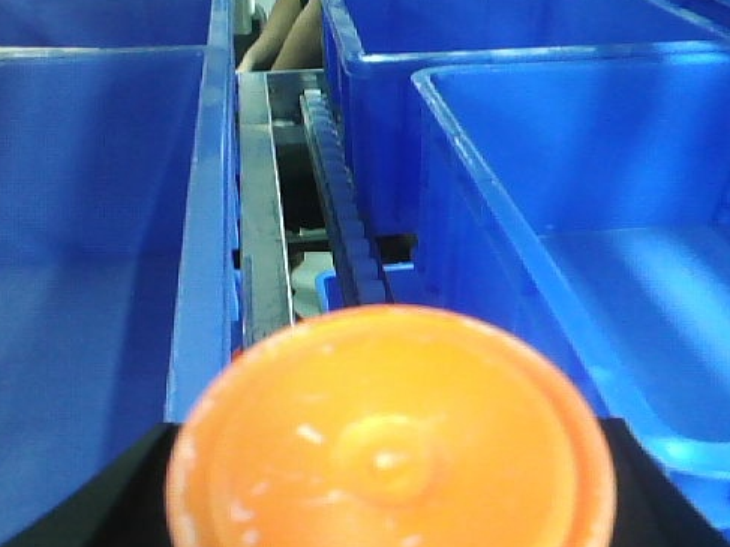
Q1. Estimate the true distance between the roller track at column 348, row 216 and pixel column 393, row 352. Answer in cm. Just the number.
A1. 58.6

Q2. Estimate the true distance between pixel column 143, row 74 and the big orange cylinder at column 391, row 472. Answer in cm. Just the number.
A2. 50.3

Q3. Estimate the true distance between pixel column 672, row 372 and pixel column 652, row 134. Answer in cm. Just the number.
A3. 21.7

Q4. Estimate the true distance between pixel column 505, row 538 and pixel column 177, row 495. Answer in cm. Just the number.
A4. 3.6

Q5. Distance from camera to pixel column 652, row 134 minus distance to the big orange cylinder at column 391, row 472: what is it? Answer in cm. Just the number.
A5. 53.7

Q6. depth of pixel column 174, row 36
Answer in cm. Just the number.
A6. 88.1

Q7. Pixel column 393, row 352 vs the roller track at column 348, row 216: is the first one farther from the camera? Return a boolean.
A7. False

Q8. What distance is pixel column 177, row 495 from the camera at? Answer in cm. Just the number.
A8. 8.3

